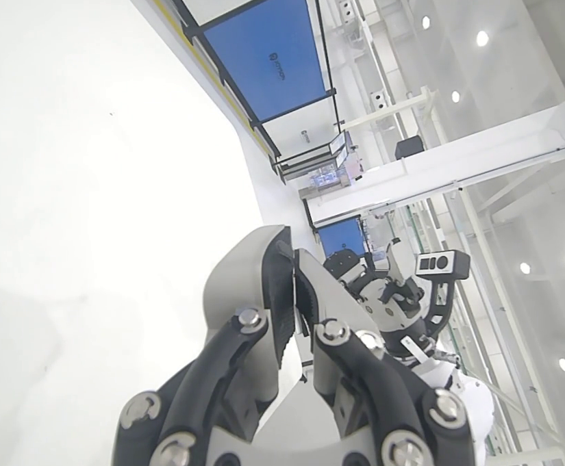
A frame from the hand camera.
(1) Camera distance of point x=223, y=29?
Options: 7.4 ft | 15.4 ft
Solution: 7.4 ft
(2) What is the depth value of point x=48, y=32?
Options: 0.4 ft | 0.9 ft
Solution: 0.9 ft
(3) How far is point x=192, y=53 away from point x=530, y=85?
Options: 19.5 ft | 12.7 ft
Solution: 12.7 ft
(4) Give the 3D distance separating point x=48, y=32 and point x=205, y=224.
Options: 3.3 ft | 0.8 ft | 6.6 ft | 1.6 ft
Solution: 0.8 ft
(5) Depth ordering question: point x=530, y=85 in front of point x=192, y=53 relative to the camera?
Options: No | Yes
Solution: No
